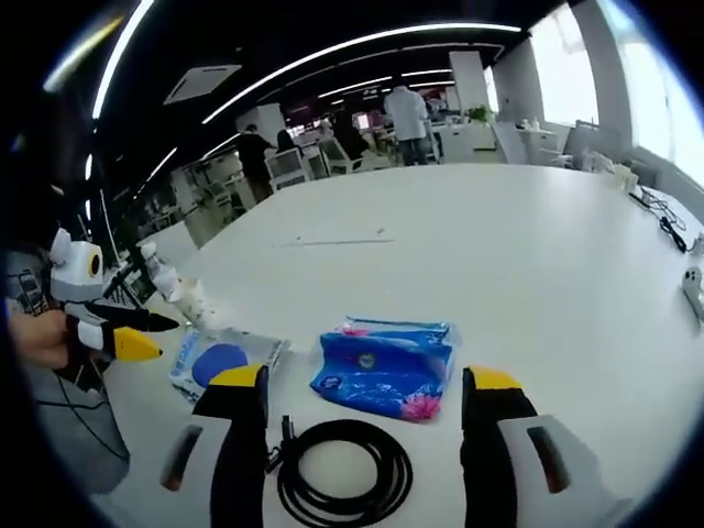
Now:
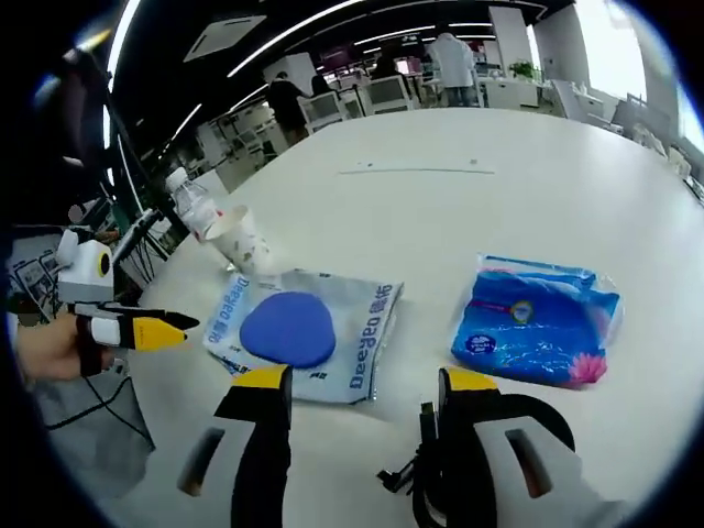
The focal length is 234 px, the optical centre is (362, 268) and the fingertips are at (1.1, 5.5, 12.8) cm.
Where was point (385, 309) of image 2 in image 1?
[274, 357]
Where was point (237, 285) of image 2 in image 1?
[191, 337]
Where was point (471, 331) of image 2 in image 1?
[327, 373]
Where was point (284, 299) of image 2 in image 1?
[221, 348]
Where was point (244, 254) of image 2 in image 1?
[196, 314]
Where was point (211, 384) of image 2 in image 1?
[174, 406]
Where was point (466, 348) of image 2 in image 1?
[321, 385]
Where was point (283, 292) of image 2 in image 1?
[220, 343]
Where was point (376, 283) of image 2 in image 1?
[274, 339]
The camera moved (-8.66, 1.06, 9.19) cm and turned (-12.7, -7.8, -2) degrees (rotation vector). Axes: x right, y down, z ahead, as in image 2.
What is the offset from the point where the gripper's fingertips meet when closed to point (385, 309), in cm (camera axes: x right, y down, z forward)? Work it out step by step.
Match in image 1: (274, 357)
Lens distortion: too large to triangulate
Depth ~ 17.5 cm
Right of the camera = (x - centre x) * depth / focal length = (385 - 362) * 17.5 / 234 = 1.7 cm
Down from the camera = (y - centre y) * depth / focal length = (309 - 268) * 17.5 / 234 = 3.1 cm
From the fingertips = (right, down, depth) - fingertips = (1.7, 3.1, 17.5) - (1.1, 5.5, 12.8) = (0.6, -2.4, 4.7) cm
Between the fingers? no
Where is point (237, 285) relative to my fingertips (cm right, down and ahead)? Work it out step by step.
Match in image 1: (191, 337)
Lens distortion: too large to triangulate
Depth ~ 25.7 cm
Right of the camera ~ -15.4 cm
Down from the camera ~ 2.1 cm
From the fingertips = (right, down, depth) - fingertips = (-15.4, 2.1, 25.7) - (1.1, 5.5, 12.8) = (-16.5, -3.4, 12.9) cm
Between the fingers? no
